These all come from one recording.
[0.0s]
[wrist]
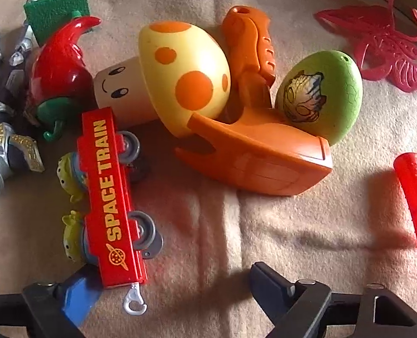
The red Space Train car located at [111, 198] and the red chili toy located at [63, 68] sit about 86 millimetres from each other.
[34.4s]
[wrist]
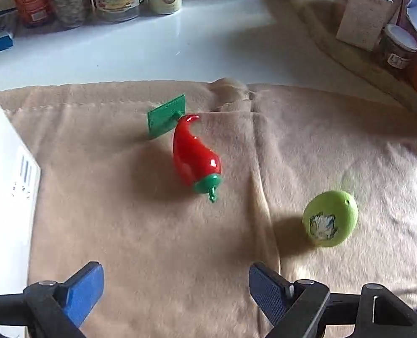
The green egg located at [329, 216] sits 241 millimetres from the camera.
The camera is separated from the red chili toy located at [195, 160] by 282 millimetres.
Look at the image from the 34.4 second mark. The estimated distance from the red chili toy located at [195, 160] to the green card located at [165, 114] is 62 millimetres.
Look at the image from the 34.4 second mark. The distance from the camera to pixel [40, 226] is 268 millimetres.
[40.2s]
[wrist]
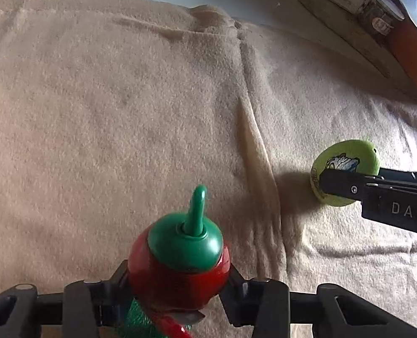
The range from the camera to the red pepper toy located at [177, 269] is 105 millimetres.
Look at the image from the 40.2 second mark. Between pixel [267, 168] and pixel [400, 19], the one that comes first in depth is pixel [267, 168].
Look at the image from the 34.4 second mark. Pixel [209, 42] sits 429 millimetres from the camera.
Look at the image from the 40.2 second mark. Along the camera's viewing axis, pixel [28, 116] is 196 millimetres out.
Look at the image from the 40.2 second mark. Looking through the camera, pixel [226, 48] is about 282 millimetres away.
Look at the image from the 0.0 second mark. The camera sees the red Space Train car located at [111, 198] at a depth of 125 millimetres.
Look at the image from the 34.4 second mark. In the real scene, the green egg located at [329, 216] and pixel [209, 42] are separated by 305 millimetres, point to point.
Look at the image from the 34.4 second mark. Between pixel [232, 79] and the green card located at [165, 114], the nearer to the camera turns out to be the green card located at [165, 114].
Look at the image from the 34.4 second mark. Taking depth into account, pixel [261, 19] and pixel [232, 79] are 181 millimetres apart.
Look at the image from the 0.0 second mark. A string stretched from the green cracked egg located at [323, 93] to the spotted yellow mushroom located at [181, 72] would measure 70 millimetres.
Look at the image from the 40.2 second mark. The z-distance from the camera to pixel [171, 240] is 106 millimetres.
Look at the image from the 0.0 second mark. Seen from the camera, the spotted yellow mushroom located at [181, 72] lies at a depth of 135 millimetres.
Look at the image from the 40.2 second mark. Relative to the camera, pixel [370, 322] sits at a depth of 72 millimetres.
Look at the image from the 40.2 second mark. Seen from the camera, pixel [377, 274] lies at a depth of 242 millimetres.
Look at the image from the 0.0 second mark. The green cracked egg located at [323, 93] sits 145 millimetres from the camera.
